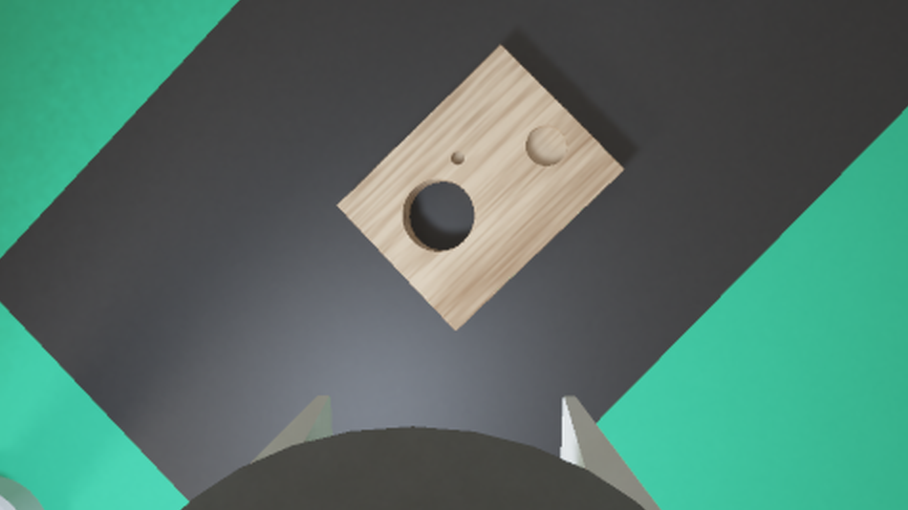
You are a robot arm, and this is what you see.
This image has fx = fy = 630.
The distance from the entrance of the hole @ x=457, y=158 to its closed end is 0.7 cm.
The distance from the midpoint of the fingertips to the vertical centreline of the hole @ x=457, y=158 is 9.4 cm.
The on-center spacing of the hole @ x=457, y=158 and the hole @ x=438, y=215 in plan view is 3.8 cm.
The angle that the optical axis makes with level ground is 83 degrees.
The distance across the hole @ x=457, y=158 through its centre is 0.9 cm.
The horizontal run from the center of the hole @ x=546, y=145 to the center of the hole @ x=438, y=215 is 8.1 cm.
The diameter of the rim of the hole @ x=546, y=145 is 2.6 cm.
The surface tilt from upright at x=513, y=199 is 90 degrees.
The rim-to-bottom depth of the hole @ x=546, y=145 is 0.8 cm.
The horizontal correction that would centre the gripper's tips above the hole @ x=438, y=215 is 6.7 cm.
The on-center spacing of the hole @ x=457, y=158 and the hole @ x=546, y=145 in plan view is 5.7 cm.
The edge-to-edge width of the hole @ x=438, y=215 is 4.7 cm.
